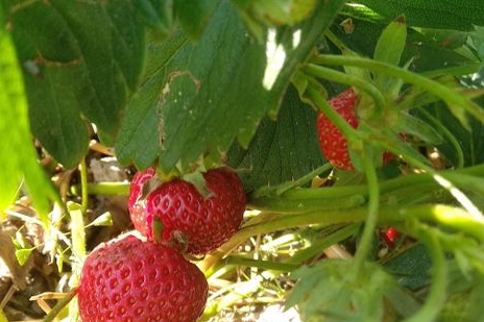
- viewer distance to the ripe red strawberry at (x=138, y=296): 35.9 cm
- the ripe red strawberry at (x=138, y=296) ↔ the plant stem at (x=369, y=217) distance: 8.7 cm
